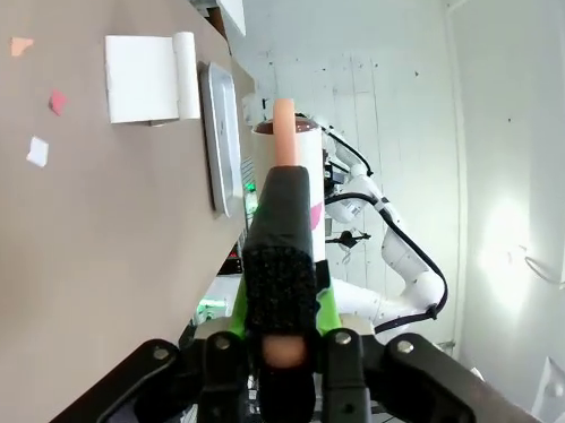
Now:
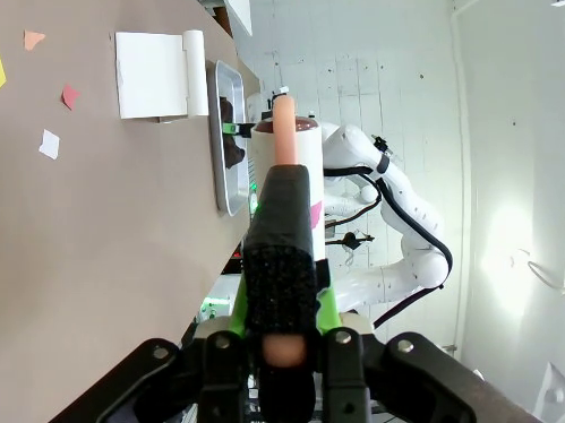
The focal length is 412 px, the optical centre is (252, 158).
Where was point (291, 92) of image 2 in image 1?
[287, 92]
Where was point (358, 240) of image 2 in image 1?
[354, 238]
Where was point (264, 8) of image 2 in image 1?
[257, 8]
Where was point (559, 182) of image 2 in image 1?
[556, 178]
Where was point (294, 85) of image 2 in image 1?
[289, 85]
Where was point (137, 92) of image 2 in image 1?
[128, 96]
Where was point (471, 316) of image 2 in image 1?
[469, 312]
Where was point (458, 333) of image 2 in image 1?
[456, 328]
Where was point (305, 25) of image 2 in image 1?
[298, 24]
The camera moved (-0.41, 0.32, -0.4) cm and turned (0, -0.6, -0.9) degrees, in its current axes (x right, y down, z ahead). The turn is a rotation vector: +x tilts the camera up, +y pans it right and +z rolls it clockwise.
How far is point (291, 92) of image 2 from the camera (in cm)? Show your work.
Same point in image 1: (287, 92)
Lens distortion: small
With the camera's turn undone = (287, 92) rotated by (0, 0.6, 0.9) degrees = (292, 93)
Shift in x = 292 - 291 = 1 px, too small to triangulate
Estimated depth ~ 399.9 cm
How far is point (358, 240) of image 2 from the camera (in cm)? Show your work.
Same point in image 1: (354, 238)
Lens distortion: small
With the camera's turn undone = (354, 238) rotated by (0, 0.6, 0.9) degrees = (357, 240)
Shift in x = 357 - 358 = -1 px, too small to triangulate
Estimated depth ~ 268.6 cm
